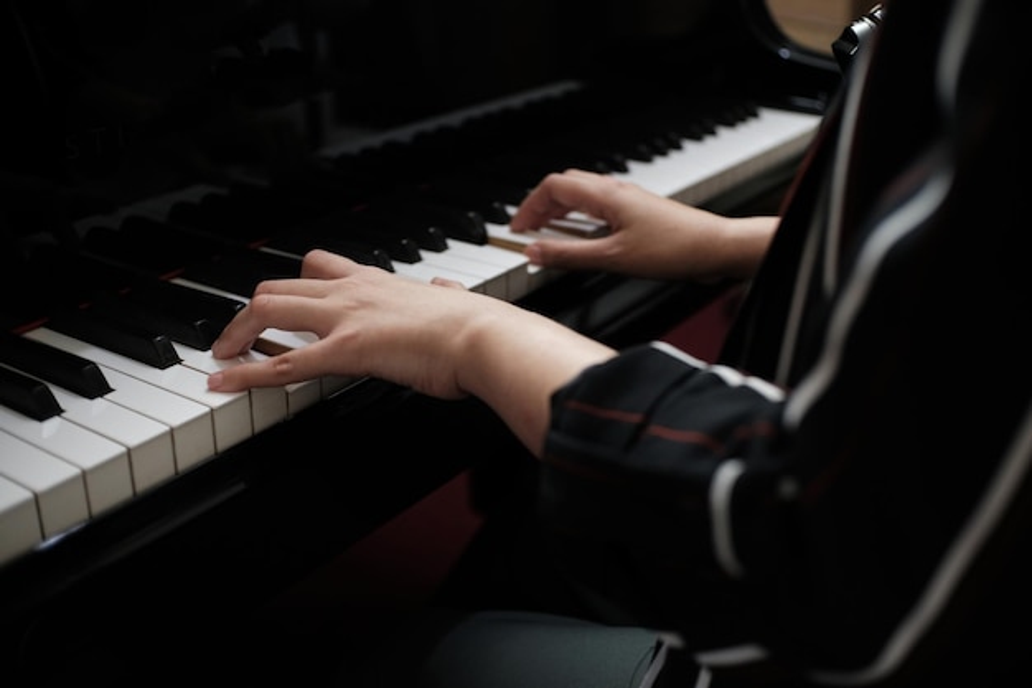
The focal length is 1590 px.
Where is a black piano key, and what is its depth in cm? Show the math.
Position in the image: (150, 246)
Edge pixels: (83, 240), (225, 251)
Apparent size = sqrt((225 - 83)^2 + (251 - 240)^2) = 142 px
True size: about 9.4 cm
Distance from the camera = focal length * true size / apparent size = 1590 * 9.4 / 142 = 105.3 cm
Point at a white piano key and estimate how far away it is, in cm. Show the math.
Position in the image: (175, 383)
Edge pixels: (40, 327), (251, 428)
Apparent size = sqrt((251 - 40)^2 + (428 - 327)^2) = 234 px
True size: about 13.0 cm
Distance from the camera = focal length * true size / apparent size = 1590 * 13.0 / 234 = 88.3 cm
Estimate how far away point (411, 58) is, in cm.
123.5
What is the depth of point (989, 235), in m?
0.627
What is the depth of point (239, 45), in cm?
107.6
